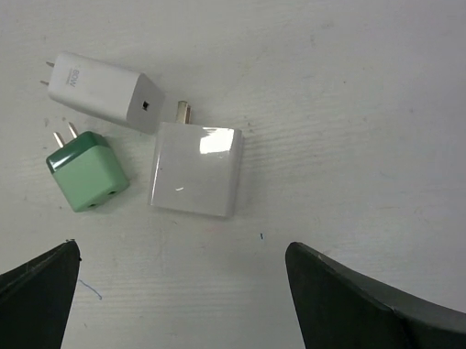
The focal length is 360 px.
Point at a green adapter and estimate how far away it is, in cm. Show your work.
Location: (84, 168)
Opposite edges: (56, 180), (111, 148)
Apparent size = sqrt((111 - 56)**2 + (180 - 148)**2) = 64 px
Real size ~ 4.4 cm
Distance from the camera = focal length * real size / apparent size = 360 * 4.4 / 64 = 24.8 cm
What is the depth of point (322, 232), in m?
0.238
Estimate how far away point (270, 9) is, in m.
0.240
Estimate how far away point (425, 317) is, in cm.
7.2
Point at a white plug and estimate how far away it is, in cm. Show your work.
Location: (111, 92)
Opposite edges: (51, 73), (160, 108)
Apparent size = sqrt((160 - 51)**2 + (108 - 73)**2) = 114 px
Real size ~ 7.3 cm
Distance from the camera = focal length * real size / apparent size = 360 * 7.3 / 114 = 23.1 cm
